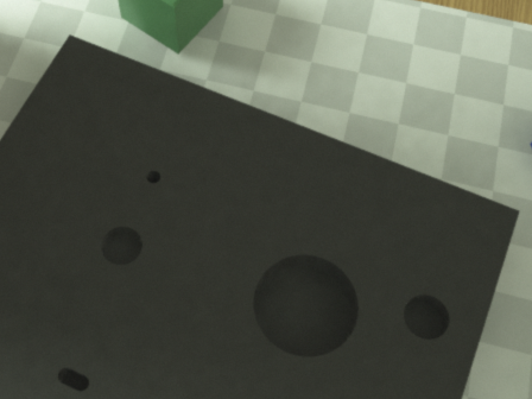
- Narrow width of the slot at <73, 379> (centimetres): 0.6 centimetres
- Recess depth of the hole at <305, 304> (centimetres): 1.3 centimetres
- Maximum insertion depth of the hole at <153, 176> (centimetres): 0.9 centimetres
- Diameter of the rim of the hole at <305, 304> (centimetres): 3.9 centimetres
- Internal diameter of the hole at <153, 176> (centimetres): 0.6 centimetres
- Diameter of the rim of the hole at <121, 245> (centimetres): 1.6 centimetres
